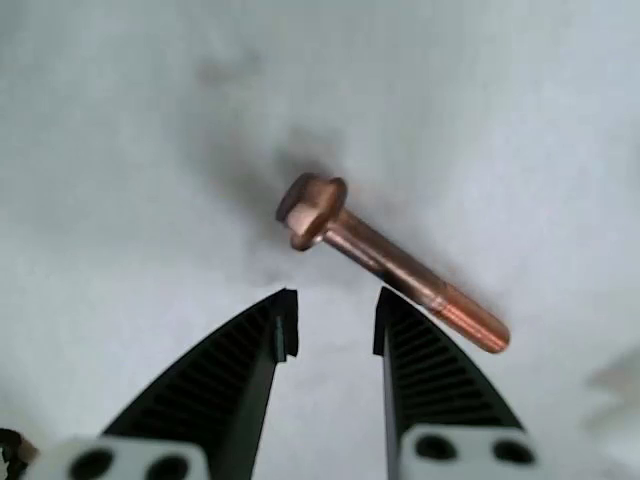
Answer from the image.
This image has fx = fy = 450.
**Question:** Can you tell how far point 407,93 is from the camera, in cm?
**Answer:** Around 12.2 cm.

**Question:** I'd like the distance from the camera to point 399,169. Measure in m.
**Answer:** 0.134 m or so.

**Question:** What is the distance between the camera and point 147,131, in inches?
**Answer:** Depth: 5.3 in.

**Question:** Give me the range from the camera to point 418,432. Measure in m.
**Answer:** Estimated at 0.076 m.

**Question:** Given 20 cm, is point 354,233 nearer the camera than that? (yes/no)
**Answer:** Yes

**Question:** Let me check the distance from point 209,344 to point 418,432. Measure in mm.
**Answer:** They're about 54 mm apart.

